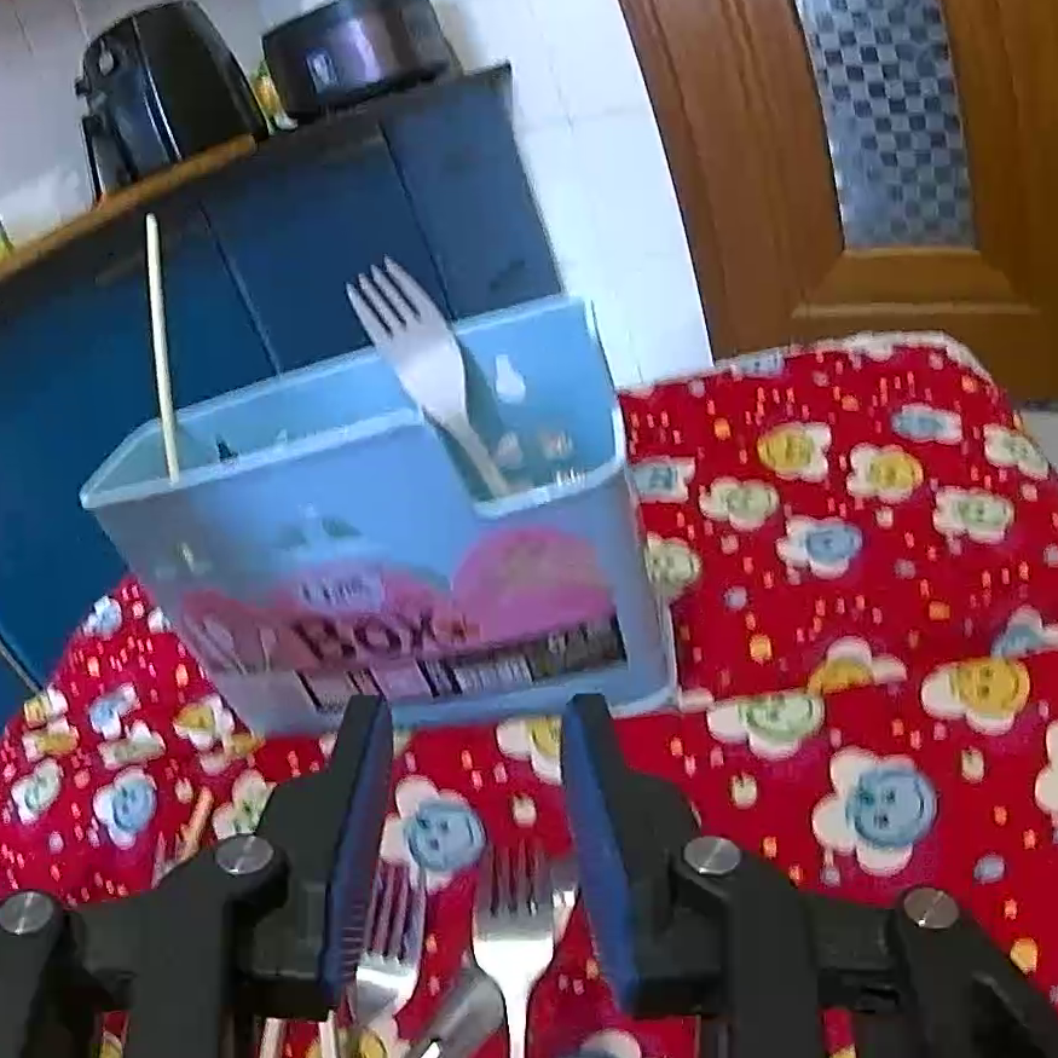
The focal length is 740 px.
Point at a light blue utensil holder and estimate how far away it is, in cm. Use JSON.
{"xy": [324, 554], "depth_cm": 23.2}
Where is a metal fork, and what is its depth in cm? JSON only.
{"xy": [513, 941], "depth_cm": 19.8}
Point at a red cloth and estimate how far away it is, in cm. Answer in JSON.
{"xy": [915, 695], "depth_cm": 20.9}
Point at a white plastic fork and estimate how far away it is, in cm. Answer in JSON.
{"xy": [398, 319], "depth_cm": 25.0}
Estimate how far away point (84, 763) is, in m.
0.324
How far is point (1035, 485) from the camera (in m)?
0.266
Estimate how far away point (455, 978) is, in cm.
19.5
